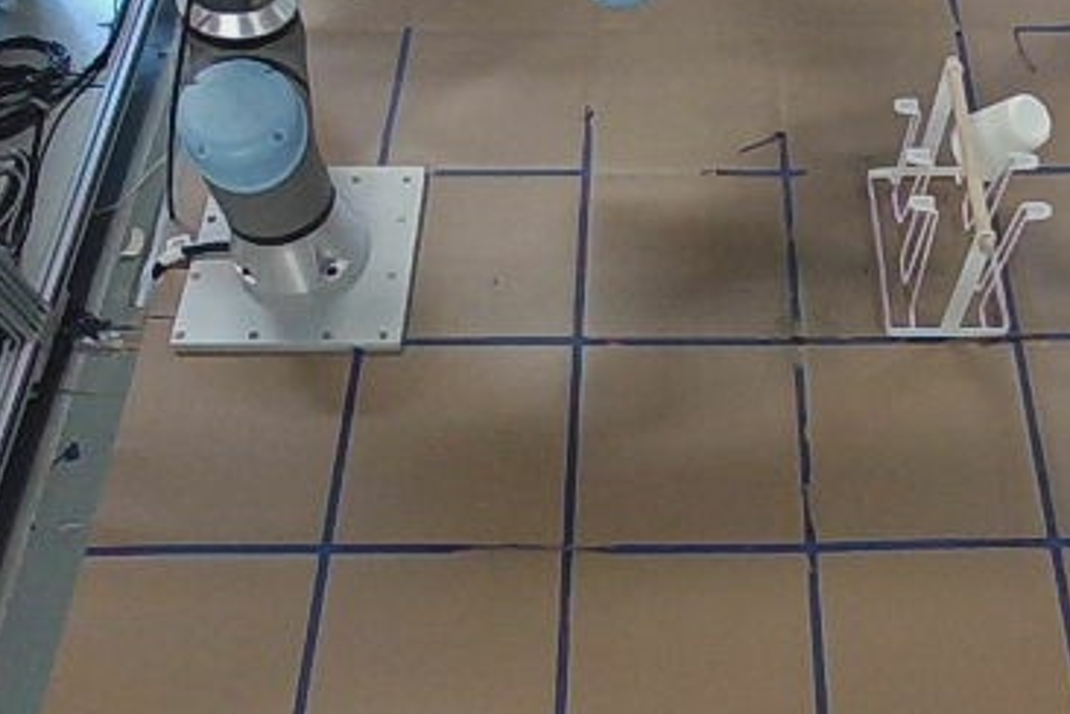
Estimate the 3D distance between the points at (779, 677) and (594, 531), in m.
0.23
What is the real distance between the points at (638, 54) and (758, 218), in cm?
30.6
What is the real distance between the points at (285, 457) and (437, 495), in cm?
16.9
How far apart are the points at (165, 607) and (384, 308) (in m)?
0.38
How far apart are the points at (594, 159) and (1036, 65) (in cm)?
58.0
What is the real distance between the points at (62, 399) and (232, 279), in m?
1.12
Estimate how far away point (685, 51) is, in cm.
139.6
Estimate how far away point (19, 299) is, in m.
1.93
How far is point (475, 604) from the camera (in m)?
1.03
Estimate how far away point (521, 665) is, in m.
1.00
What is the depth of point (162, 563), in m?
1.06
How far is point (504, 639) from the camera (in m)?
1.02
